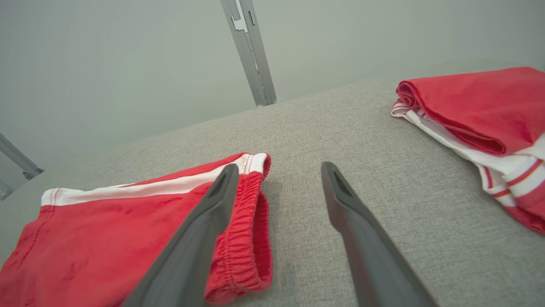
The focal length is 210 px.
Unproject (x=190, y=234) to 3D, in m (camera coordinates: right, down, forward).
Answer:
(-0.028, 0.027, 0.070)

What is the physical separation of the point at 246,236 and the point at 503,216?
189 mm

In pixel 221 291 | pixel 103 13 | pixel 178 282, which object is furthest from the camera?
pixel 103 13

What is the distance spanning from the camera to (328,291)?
14.1 centimetres

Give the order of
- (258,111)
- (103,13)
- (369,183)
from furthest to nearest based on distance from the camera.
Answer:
(103,13) → (258,111) → (369,183)

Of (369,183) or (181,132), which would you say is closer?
(369,183)

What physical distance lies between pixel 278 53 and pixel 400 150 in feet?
1.684

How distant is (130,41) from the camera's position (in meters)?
0.569

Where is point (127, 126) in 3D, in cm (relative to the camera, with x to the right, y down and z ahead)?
(-52.0, -9.7, 73.3)

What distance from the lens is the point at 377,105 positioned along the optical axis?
0.297 metres

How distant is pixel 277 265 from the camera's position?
16.1cm

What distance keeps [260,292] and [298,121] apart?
8.81 inches

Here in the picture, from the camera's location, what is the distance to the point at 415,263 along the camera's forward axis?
14.1 cm

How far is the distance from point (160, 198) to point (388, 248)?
0.239 m

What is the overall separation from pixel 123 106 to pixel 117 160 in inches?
16.80

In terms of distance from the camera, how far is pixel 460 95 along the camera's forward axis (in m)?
0.223

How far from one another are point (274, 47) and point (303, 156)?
1.586 feet

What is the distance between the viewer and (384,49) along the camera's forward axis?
62.3cm

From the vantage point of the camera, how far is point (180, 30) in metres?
0.562

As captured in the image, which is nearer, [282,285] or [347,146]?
[282,285]

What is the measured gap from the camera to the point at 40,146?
0.766 meters

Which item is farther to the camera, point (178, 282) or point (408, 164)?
point (408, 164)

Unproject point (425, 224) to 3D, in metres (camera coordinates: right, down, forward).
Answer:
(0.116, 0.054, 0.157)
